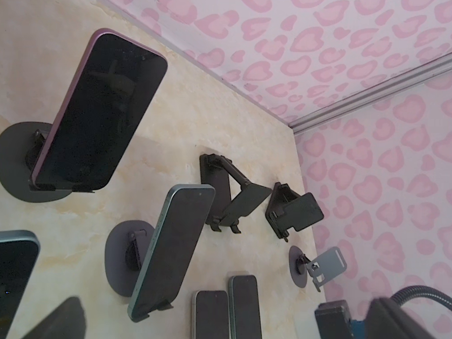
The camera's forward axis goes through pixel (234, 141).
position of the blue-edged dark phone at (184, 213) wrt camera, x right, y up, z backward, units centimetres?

(-4.3, -7.0, -31.9)

